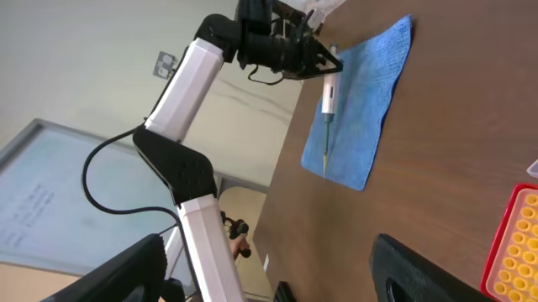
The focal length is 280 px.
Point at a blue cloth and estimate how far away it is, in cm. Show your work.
Location: (374, 59)
Opposite edges: (330, 179), (377, 36)
Size in the image = sqrt((377 - 330)^2 + (179 - 36)^2) = 151 px
Real size: about 30.3 cm
Depth = focal length * real size / size in the image = 280 * 30.3 / 151 = 56.2 cm
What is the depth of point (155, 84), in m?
1.580
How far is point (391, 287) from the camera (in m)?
0.083
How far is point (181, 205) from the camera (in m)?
0.401
